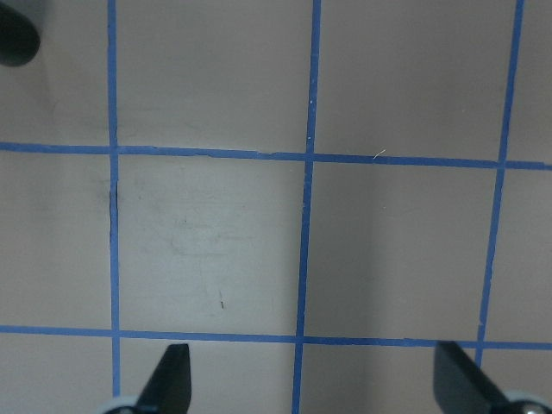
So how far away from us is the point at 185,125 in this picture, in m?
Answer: 0.487 m or so.
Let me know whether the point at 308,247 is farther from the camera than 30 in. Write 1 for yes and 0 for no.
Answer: 0
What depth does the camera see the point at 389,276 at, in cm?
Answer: The point at 389,276 sits about 51.4 cm away.
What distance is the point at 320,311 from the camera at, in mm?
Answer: I'd estimate 520 mm.
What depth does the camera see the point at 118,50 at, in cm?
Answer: About 47.4 cm from the camera.
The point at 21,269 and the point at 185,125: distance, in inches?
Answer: Somewhere around 11.1 in.
